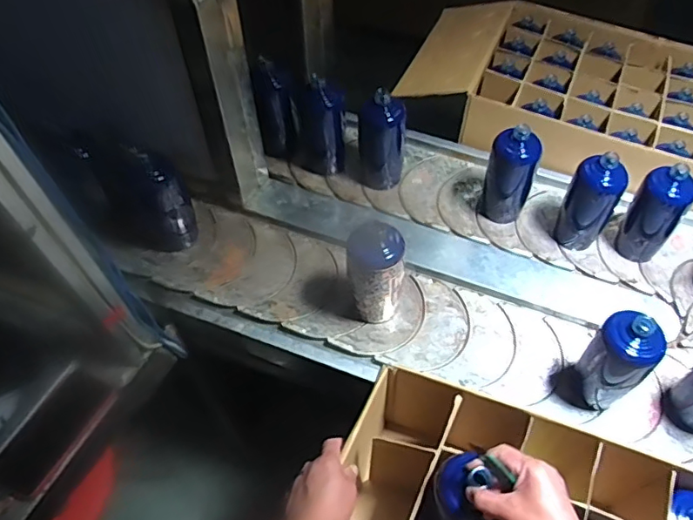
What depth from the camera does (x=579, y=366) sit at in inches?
30.27

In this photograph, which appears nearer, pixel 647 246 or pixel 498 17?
pixel 647 246

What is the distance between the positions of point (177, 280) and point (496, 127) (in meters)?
0.65

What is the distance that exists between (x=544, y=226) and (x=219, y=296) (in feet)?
1.92

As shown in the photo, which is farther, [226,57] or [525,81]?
[525,81]

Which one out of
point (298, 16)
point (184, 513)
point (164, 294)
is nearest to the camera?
point (164, 294)

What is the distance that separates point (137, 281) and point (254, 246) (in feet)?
0.62

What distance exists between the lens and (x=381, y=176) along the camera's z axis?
99.9 cm

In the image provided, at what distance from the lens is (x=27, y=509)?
2.339 feet

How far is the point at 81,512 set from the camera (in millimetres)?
908

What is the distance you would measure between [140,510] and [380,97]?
108.5cm

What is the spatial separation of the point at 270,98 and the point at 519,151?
1.463 ft

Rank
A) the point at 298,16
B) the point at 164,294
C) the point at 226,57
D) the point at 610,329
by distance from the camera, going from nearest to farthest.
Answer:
the point at 610,329, the point at 226,57, the point at 164,294, the point at 298,16

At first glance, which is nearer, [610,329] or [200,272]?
[610,329]

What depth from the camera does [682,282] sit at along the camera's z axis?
87.2 centimetres

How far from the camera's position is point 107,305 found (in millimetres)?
719

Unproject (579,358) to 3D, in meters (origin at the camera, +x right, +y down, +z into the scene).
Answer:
(0.354, 0.149, 0.775)

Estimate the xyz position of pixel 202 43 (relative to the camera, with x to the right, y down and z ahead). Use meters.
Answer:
(-0.185, -0.282, 0.738)

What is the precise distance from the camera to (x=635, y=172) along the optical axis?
972mm

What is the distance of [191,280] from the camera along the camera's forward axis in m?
0.89

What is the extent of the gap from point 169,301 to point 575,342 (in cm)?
63.7

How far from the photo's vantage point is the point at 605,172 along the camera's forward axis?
0.82m

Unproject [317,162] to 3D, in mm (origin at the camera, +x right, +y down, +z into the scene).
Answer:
(-52, -184, 1034)
